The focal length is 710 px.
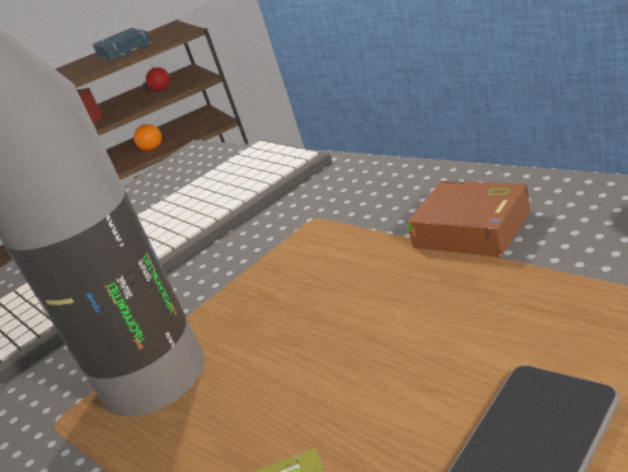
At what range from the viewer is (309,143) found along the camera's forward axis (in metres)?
1.200

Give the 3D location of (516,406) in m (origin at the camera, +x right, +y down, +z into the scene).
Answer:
(0.124, 0.104, 0.425)

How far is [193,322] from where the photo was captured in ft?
2.036

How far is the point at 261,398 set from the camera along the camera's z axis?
0.510 meters

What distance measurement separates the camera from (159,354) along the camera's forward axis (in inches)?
20.39

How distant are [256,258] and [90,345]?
219 millimetres

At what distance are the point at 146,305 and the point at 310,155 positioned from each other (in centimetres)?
36.1

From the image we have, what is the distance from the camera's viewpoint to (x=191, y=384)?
1.787 ft

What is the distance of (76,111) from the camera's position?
0.453m

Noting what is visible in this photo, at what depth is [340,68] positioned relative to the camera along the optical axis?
106.5cm

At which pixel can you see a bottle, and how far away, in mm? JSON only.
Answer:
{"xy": [57, 206], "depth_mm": 448}

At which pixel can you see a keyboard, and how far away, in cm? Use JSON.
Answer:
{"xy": [172, 236], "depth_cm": 74.0}

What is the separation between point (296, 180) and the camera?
2.603 feet

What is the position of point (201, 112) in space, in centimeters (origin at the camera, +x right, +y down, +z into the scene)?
(-34.1, -37.3, 217.2)
